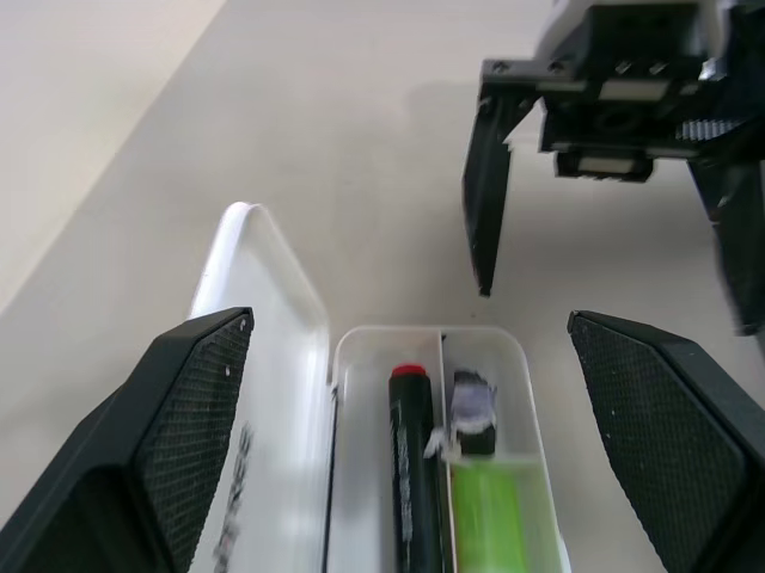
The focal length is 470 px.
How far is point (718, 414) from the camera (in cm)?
6.1
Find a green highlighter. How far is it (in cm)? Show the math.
Pixel: (484, 496)
Endpoints: (454, 521), (520, 516)
Apparent size = √((520 - 454)² + (521 - 516)²) = 66 px
Physical size ≈ 2.4 cm
Distance from the camera = focal length · physical size / apparent size = 470 · 2.4 / 66 = 17.1 cm
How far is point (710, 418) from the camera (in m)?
0.061
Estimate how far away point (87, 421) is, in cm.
6.1
